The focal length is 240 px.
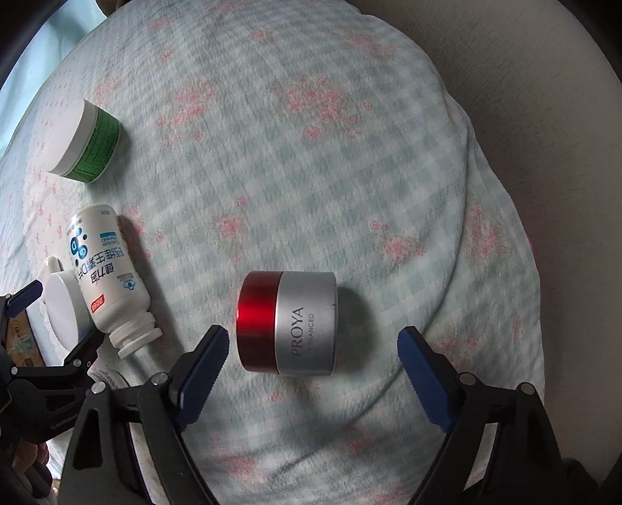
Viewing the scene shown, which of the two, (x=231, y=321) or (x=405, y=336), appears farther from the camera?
(x=231, y=321)

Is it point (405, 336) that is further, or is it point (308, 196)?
point (308, 196)

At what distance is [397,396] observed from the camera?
0.455 ft

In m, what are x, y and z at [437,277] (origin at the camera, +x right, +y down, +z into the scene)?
(0.079, 0.008, 0.133)

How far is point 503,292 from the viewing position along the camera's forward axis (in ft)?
0.454

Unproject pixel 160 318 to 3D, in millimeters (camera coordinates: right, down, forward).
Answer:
(-108, 38, 144)

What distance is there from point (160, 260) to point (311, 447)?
0.566ft

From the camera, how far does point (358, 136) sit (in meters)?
0.134

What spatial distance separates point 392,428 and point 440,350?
0.226ft

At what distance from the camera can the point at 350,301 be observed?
5.44 inches

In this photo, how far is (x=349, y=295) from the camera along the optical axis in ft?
0.454

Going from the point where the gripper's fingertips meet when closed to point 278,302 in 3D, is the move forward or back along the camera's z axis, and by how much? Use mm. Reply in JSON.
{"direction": "back", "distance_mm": 32}

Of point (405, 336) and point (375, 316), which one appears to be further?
point (375, 316)

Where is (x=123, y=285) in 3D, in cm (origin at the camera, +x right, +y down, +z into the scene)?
(-11.9, 1.3, 11.6)

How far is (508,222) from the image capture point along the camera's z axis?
13.8cm

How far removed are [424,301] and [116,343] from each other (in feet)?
0.666

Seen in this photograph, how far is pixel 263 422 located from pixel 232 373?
0.043m

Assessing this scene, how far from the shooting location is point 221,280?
5.56 inches

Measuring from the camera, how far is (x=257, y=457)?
139mm

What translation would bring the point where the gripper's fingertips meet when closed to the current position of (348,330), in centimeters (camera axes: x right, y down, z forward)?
(2.1, 0.2, 0.8)

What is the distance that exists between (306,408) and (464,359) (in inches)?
4.69

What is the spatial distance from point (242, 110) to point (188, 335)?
0.160 metres

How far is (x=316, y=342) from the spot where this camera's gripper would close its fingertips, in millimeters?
33

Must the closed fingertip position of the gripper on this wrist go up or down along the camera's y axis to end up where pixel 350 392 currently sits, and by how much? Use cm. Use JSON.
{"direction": "down", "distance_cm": 4.5}

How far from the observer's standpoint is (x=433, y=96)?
12.9 centimetres
